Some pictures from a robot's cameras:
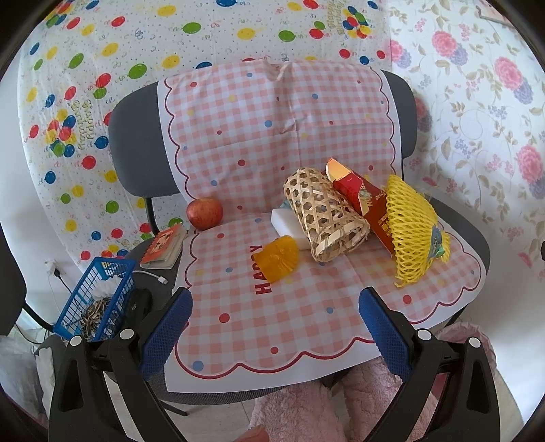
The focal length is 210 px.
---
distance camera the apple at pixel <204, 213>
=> Around 0.426 m.
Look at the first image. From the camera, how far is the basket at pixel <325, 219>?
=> Around 0.274 m.
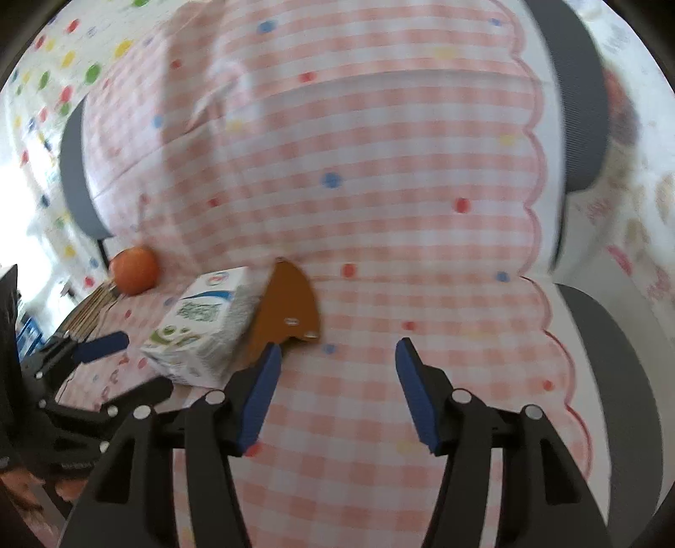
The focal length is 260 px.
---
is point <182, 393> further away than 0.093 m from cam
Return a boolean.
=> True
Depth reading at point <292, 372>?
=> Around 0.179 m.
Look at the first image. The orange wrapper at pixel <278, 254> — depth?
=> Around 0.316 m.
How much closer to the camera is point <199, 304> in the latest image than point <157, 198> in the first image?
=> 0.371 m.
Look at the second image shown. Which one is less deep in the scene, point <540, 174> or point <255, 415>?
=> Point <255, 415>.
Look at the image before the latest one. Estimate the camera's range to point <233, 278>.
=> Around 0.321 m.
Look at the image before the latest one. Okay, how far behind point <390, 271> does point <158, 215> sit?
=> Around 0.307 m.
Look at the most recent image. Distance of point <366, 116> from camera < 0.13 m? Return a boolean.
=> False
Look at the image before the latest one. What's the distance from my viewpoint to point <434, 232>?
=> Around 0.247 m.
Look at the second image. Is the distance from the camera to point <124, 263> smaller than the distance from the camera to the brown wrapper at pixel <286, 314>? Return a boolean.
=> False
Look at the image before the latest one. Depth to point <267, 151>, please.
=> Around 0.415 m.
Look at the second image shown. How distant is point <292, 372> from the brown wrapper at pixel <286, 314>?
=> Around 0.048 m.
